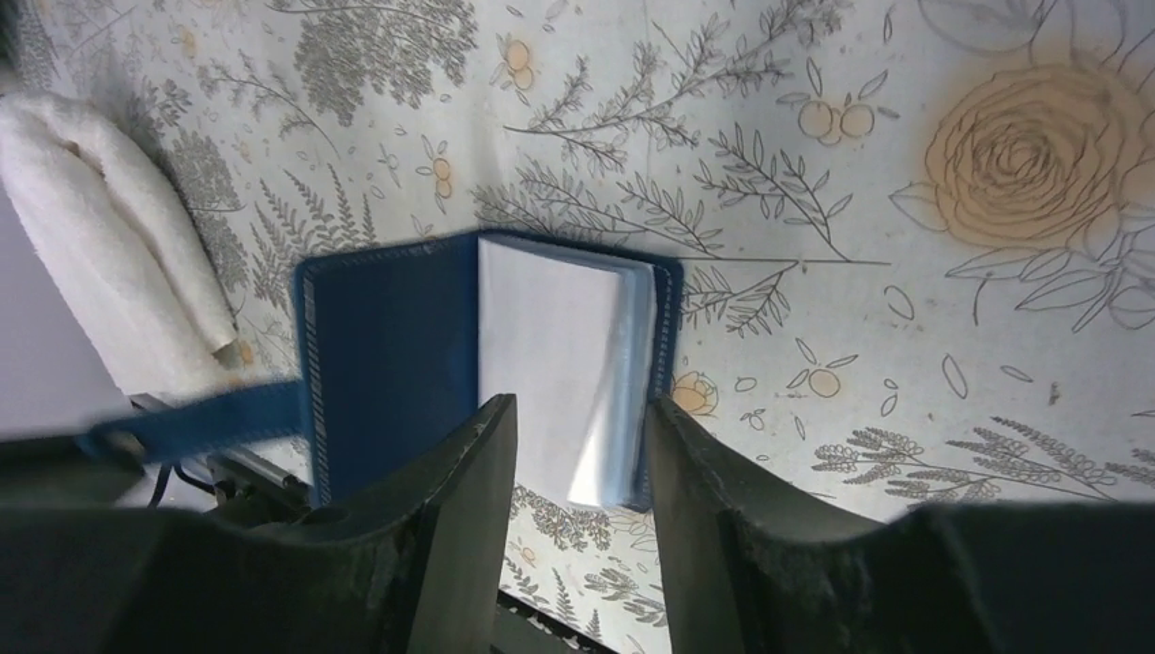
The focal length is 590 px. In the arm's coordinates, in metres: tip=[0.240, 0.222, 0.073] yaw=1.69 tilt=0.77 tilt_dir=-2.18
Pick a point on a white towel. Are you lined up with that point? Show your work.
White towel: pixel (106, 221)
Where the gripper would land if lowered straight down: (698, 324)
Error right in the image: about -0.392 m
Error up in the image: about 0.002 m
Image right, in the arm's axes = (cos(yaw), sin(yaw)) = (cos(1.69), sin(1.69)) = (-0.119, 0.993)
Image up, in the arm's axes = (-sin(yaw), cos(yaw)) = (-0.993, -0.119)
Move = error right * image right + error up * image up = -0.392 * (-0.119, 0.993) + 0.002 * (-0.993, -0.119) = (0.045, -0.389) m
New position = tip + move = (0.240, 0.222) + (0.045, -0.389) = (0.285, -0.167) m
Length of the move = sqrt(0.045^2 + (-0.389)^2) = 0.392 m
Lined up (within 0.02 m)? 0.392 >= 0.02, so no
